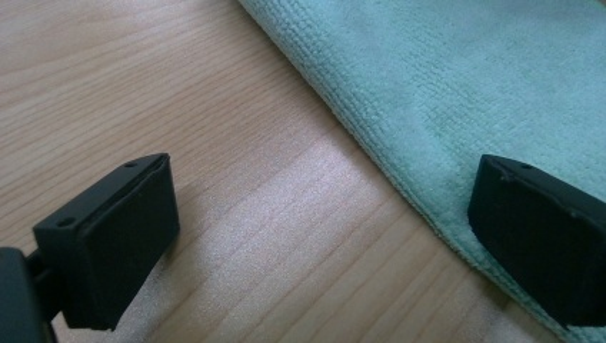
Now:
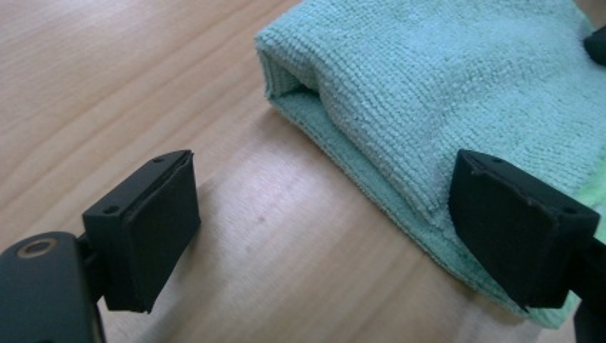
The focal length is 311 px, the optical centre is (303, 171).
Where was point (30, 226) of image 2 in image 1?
out of view
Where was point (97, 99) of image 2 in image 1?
[238, 197]
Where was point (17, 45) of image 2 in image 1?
[147, 119]
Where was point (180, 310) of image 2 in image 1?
moved
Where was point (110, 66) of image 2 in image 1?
[249, 153]
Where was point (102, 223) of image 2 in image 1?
on the gripper
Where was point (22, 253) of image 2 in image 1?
on the gripper
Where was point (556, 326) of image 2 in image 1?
out of view
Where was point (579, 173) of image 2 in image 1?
out of view
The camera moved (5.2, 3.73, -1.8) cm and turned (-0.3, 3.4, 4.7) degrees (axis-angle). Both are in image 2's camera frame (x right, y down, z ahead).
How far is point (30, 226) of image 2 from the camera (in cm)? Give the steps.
Same point in image 1: out of view, so can't triangulate
Depth by eye: about 9.7 cm
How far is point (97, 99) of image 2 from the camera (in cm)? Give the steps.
Same point in image 1: (238, 197)
Lens distortion: small
With the camera's turn undone = (238, 197) rotated by (0.3, -3.4, -4.7) degrees = (221, 202)
Parallax in x = 221 - 97 = 124 px
Pixels from centre = 221 - 303 = -82 px
Depth = (focal length * move right - pixels from centre * move ahead) / parallax = (311 * 5.2 - (-82) * (-1.8)) / 124 = (1617.2 - 147.6) / 124 = 1469.6 / 124 = 11.9 cm
